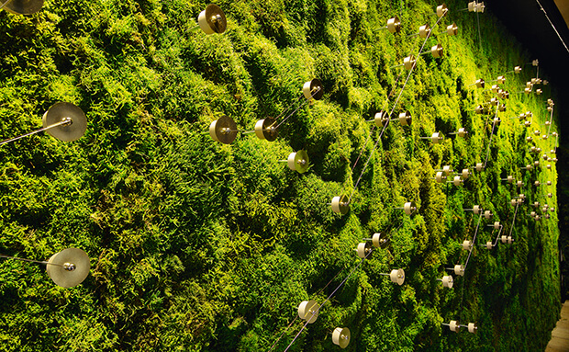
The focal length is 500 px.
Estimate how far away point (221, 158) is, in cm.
113.3
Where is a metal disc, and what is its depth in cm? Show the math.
Location: (60, 116)
Endpoints: (43, 114), (86, 129)
Size in the image = √((86 - 43)² + (129 - 114)²) = 46 px
Real size ≈ 7.9 cm
Depth = focal length × real size / size in the image = 500 × 7.9 / 46 = 85.9 cm
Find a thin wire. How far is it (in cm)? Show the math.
Location: (394, 107)
Endpoints: (348, 201), (440, 17)
Size in the image = √((440 - 348)² + (201 - 17)²) = 206 px
Real size ≈ 76.2 cm
Depth = focal length × real size / size in the image = 500 × 76.2 / 206 = 185.0 cm
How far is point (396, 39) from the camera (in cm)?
195.5
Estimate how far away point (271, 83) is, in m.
1.289
